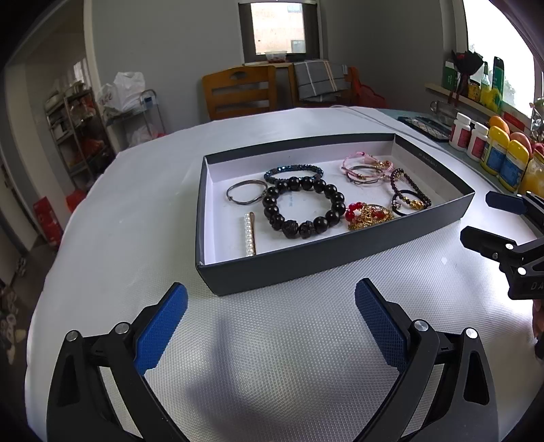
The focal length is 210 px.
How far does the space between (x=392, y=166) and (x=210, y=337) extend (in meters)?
0.291

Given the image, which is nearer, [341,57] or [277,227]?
[277,227]

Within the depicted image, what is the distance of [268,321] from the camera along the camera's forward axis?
135mm

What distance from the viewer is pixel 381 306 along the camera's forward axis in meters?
0.078

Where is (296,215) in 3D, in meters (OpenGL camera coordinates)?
(0.024, 0.010, -0.208)

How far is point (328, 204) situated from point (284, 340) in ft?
0.470

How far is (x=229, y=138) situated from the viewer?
1.294 feet

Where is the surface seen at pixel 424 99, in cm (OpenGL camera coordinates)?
(80.5, 66.1, -73.5)

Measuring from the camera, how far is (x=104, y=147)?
1726mm

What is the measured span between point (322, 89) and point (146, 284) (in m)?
1.217

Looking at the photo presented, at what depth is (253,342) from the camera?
0.408ft

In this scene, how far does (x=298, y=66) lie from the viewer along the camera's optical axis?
35.59 inches

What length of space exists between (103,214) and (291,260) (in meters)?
0.305

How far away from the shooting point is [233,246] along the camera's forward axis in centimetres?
18.5

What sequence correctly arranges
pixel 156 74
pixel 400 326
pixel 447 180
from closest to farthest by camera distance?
1. pixel 400 326
2. pixel 447 180
3. pixel 156 74

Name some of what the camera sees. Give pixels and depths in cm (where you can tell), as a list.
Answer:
- blue bead bracelet [293,171]
- large black bead bracelet [302,207]
- thin metal bangle [245,191]
- pearl hair clip [250,234]: 18.9 cm
- dark grey box lid [306,261]: 14.2 cm

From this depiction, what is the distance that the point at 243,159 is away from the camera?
0.257m
